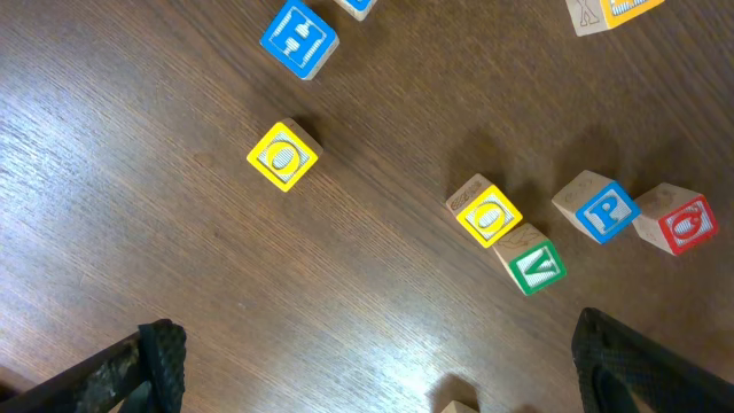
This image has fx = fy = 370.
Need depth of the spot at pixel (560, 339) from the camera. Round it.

About 29 cm.

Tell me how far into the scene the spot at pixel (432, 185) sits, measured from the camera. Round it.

Maybe 25 cm.

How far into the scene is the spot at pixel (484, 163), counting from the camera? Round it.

Approximately 25 cm.

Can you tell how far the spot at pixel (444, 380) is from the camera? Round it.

I'd estimate 30 cm.

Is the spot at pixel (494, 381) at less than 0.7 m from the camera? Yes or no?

yes

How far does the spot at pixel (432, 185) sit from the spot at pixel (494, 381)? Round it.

I get 17 cm.

